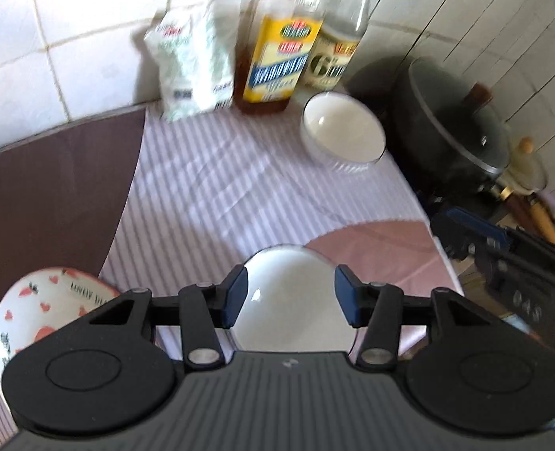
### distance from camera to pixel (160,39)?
The range from the camera to pixel (160,39) is 26.2 centimetres.

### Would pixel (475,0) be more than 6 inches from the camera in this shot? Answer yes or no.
yes

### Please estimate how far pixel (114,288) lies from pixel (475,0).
The actual distance between pixel (114,288) and pixel (475,0) is close to 76.7 centimetres.

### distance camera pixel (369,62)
The camera is separated from pixel (369,62) by 48.2 centimetres.

